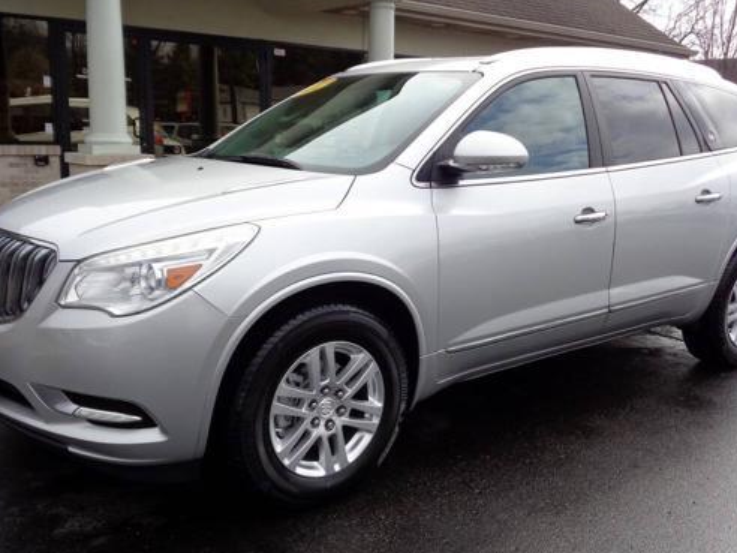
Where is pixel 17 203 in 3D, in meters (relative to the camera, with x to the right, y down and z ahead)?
(-1.56, -0.33, 3.48)

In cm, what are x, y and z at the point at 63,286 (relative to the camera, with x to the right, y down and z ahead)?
(-107, 4, 274)

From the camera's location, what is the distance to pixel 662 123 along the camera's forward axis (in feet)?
14.6

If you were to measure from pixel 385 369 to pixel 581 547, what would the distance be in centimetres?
102

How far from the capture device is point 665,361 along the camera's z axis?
5.28 meters

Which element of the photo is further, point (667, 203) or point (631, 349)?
point (631, 349)

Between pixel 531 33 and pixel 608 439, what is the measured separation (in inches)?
470

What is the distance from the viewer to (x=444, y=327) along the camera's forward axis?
3.40 metres

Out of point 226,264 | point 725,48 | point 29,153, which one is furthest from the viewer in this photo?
point 725,48

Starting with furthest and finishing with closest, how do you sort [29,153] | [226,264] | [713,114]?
[29,153], [713,114], [226,264]

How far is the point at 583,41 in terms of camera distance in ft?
52.2

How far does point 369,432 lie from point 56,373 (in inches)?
49.3

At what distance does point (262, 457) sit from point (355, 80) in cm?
235

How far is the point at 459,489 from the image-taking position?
11.1 ft

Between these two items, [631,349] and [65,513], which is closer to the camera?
[65,513]

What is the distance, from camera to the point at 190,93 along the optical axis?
1109cm

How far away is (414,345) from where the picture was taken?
3390 millimetres

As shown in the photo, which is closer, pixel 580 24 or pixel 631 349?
pixel 631 349

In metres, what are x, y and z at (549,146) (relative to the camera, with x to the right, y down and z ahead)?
(0.90, -0.65, 3.87)

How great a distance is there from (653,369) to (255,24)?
8.33 m

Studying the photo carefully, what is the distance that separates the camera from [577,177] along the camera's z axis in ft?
12.7

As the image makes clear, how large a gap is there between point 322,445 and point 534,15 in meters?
13.4

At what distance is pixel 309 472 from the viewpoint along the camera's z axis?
122 inches
